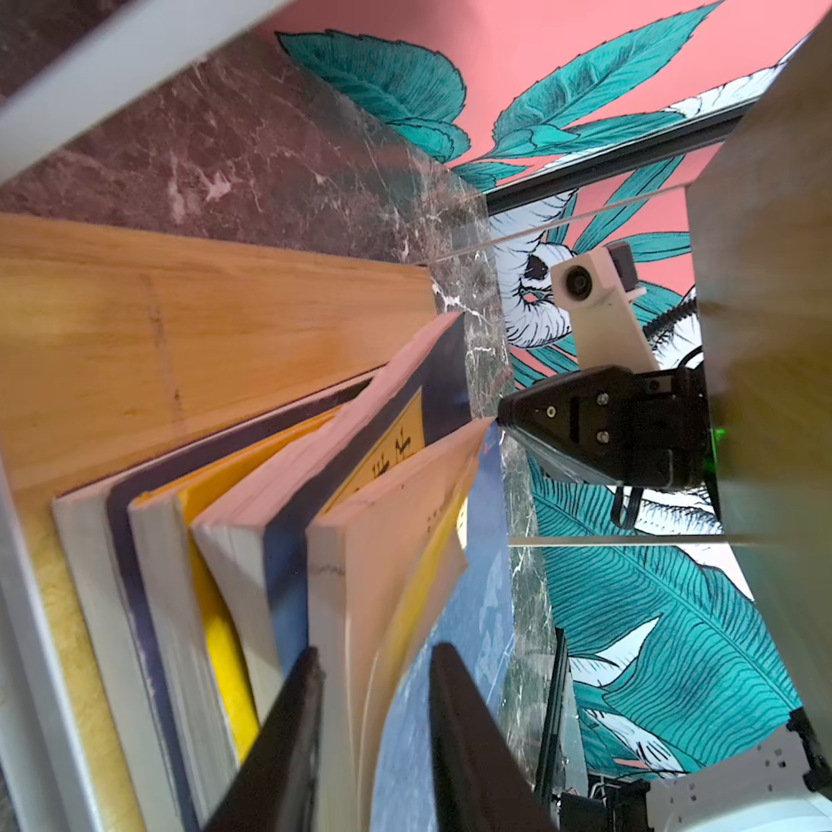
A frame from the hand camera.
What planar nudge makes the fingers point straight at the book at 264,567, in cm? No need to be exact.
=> 2 to the left, 2 up
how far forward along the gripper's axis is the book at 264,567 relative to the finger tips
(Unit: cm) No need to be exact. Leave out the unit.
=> 1
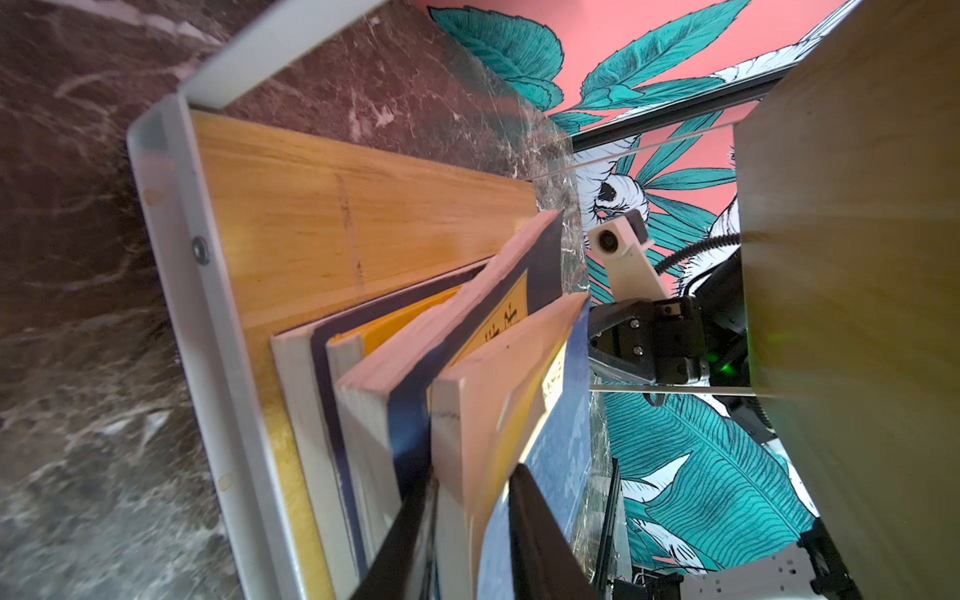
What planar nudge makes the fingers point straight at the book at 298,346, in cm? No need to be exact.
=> 5 to the left, 3 up
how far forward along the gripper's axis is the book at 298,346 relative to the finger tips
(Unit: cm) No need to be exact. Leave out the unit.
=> 2
